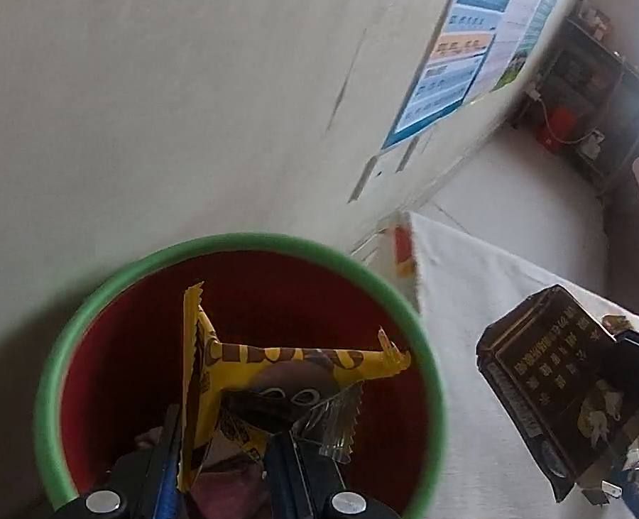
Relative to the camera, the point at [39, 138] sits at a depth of 6.5 inches.
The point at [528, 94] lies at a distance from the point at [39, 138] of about 95.4 inches.
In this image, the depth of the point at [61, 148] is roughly 7.1 inches.
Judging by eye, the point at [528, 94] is 80.5 inches from the camera.
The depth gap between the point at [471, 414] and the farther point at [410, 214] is 5.1 inches.
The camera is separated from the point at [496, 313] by 15.6 inches.
